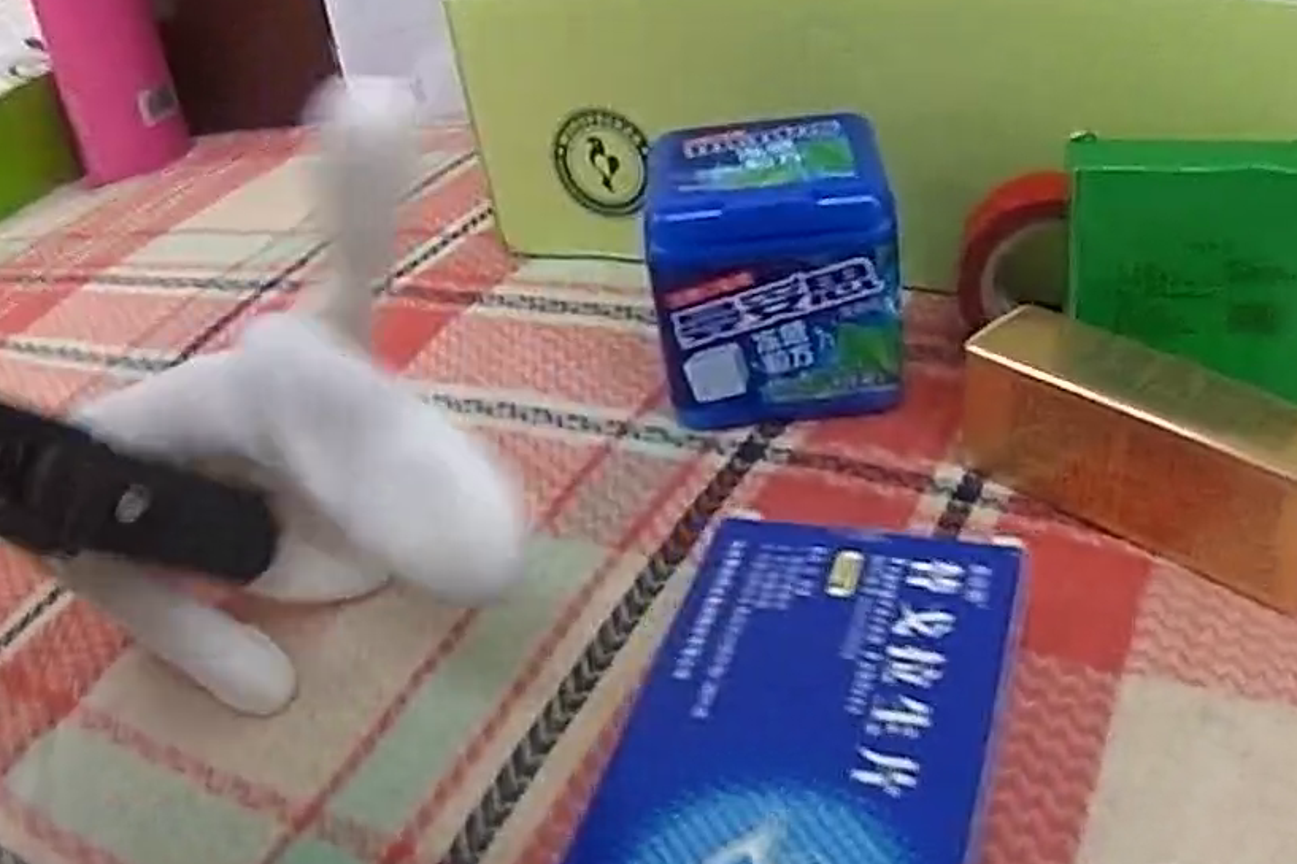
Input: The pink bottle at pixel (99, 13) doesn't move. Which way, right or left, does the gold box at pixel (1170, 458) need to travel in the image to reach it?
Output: left
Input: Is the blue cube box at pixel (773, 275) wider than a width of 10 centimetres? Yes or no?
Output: no
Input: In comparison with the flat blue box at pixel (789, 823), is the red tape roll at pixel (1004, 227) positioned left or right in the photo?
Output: right
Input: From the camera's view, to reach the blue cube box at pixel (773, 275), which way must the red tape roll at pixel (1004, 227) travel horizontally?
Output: left
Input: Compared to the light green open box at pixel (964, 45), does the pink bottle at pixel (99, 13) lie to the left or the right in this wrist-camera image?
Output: left
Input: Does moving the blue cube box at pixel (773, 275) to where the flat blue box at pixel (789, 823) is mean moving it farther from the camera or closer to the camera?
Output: closer
